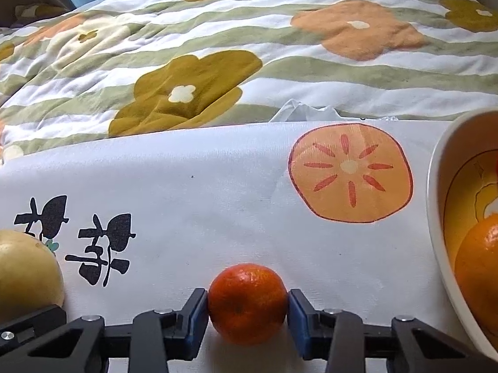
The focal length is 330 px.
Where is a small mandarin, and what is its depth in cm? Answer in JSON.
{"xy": [247, 303], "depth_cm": 12.8}
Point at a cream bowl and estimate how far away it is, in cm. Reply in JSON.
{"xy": [440, 221], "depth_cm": 14.9}
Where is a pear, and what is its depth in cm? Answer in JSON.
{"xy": [10, 279], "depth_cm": 14.4}
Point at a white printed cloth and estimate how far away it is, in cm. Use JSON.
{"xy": [196, 194], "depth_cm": 21.5}
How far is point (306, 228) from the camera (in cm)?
19.0
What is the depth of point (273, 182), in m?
0.21
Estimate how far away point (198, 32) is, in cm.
67.3
